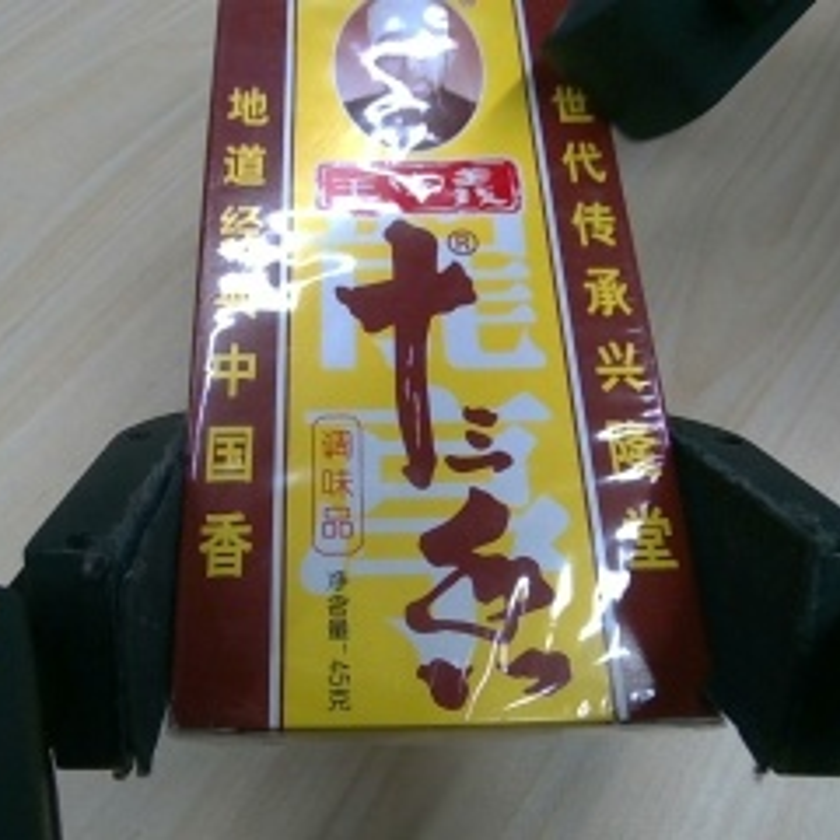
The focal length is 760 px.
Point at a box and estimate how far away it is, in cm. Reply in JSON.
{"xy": [435, 568], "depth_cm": 7.5}
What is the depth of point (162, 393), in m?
0.173
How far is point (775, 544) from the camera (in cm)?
6.7
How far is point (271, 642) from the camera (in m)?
0.072
